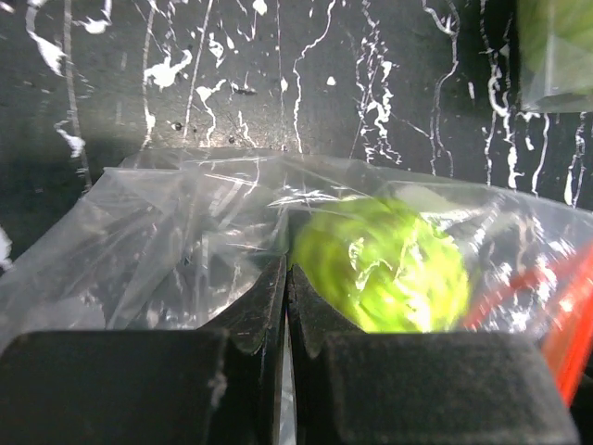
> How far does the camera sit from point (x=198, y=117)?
163 mm
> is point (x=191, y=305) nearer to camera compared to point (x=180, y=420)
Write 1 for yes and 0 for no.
0
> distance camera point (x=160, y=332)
34 mm
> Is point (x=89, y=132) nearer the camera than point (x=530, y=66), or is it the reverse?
Point (x=89, y=132)
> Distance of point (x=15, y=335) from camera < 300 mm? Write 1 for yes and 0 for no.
1
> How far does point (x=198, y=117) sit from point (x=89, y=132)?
45 mm
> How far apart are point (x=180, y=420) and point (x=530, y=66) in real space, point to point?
243 mm
